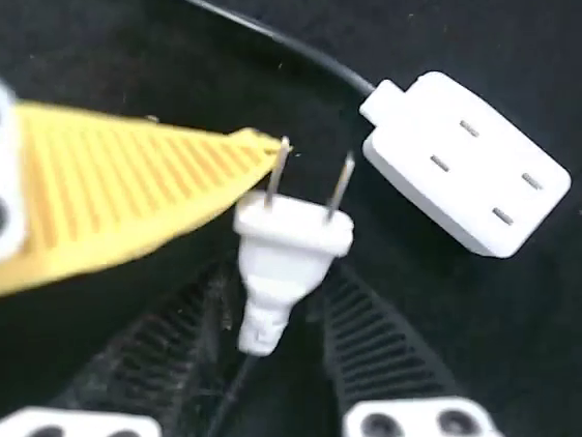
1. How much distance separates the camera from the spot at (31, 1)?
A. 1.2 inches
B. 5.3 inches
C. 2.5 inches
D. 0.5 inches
B.
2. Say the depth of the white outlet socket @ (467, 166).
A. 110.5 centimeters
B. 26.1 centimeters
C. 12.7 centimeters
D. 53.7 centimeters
C.
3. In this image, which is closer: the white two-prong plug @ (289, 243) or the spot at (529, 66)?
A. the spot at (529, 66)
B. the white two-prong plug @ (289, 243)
B.
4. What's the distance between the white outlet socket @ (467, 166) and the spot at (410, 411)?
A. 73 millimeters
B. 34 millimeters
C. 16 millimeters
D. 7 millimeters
A.
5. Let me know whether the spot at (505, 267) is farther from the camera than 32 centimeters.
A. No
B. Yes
A.
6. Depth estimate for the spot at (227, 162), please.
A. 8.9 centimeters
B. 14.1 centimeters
A.
